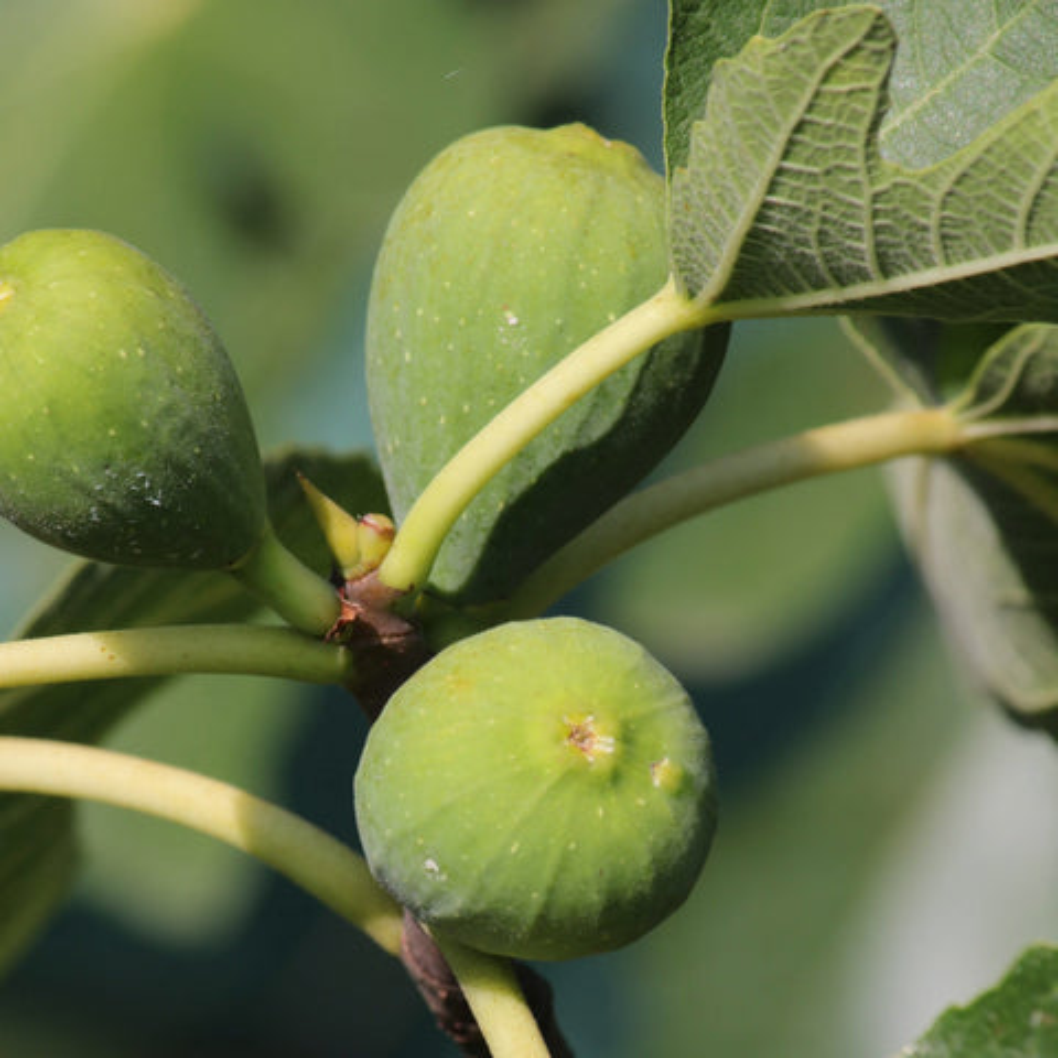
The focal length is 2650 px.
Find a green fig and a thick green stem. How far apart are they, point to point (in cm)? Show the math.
Green fig: at (516, 320), depth ≈ 31.2 cm
Thick green stem: at (737, 488), depth ≈ 33.1 cm
Offset across the image ≈ 3.4 cm
Depth offset = 33.1 - 31.2 = 1.9 cm
Total distance = √(offset across the image² + depth offset²) = √(3.4² + 1.9²) = 3.9 cm
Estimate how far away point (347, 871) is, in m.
0.31
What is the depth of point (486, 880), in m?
0.28
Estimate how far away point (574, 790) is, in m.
0.27
